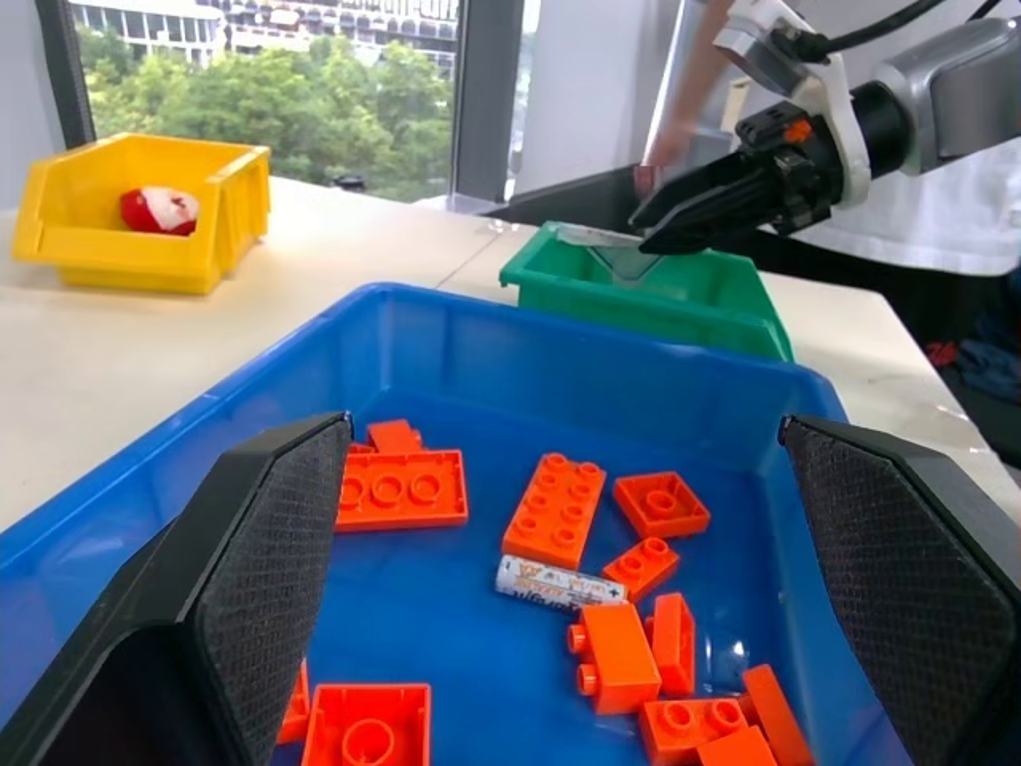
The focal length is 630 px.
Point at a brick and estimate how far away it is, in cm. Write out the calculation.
Position in the image: (555, 508)
Edges: (522, 499), (592, 521)
Size in the image = sqrt((592 - 522)**2 + (521 - 499)**2) = 73 px
Physical size ~ 3.0 cm
Depth = focal length * physical size / size in the image = 630 * 3.0 / 73 = 25.9 cm
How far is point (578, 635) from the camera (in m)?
0.21
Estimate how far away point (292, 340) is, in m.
0.26
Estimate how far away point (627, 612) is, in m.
0.21
